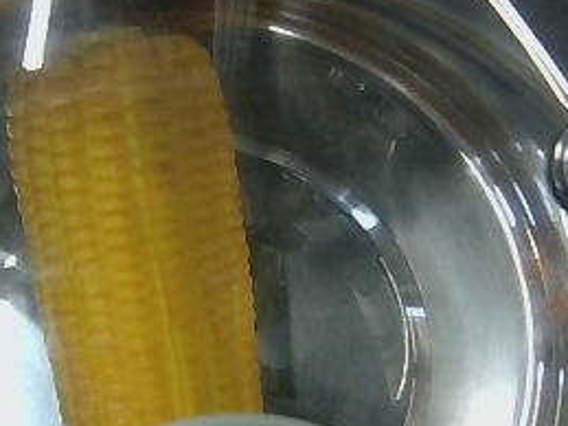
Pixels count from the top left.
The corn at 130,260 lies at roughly 9 inches from the camera.
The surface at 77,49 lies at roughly 8 inches from the camera.
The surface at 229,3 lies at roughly 8 inches from the camera.
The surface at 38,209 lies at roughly 9 inches from the camera.
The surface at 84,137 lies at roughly 8 inches from the camera.
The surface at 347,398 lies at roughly 11 inches from the camera.
